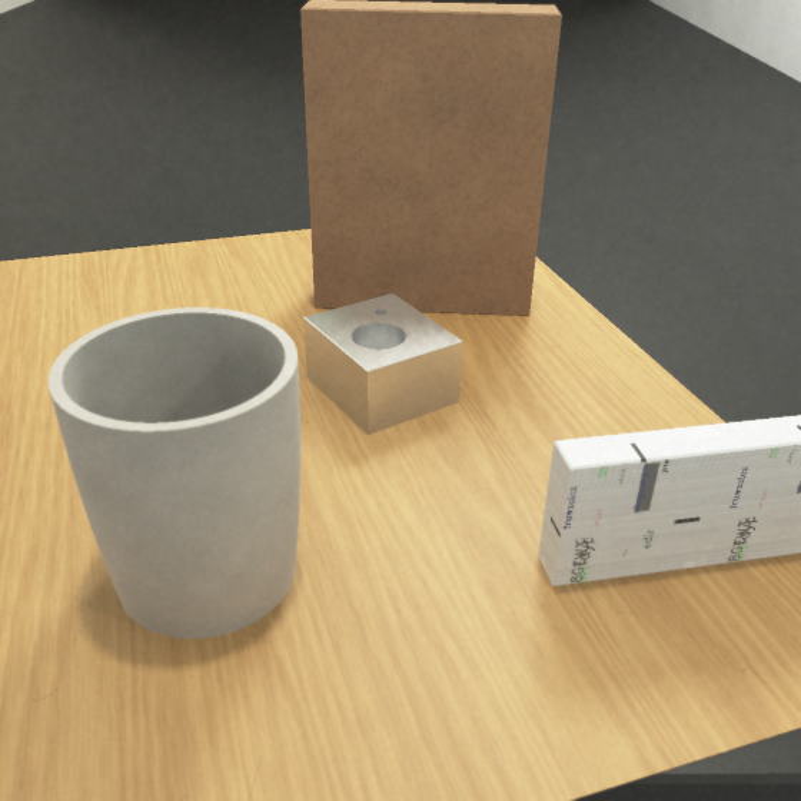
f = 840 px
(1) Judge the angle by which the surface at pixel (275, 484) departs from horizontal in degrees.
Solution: 87
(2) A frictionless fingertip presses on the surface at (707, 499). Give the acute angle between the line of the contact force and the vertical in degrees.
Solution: 90
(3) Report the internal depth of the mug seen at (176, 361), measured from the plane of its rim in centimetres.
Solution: 8.4
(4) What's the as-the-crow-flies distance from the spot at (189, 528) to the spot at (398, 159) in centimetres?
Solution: 26.2
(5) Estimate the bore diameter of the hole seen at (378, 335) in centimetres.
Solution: 2.6
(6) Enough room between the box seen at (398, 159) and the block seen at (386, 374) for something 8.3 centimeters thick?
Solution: No.
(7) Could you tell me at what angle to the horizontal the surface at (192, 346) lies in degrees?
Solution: 89
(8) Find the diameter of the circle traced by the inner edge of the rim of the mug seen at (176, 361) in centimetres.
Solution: 6.8
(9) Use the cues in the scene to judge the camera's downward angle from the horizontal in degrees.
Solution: 33
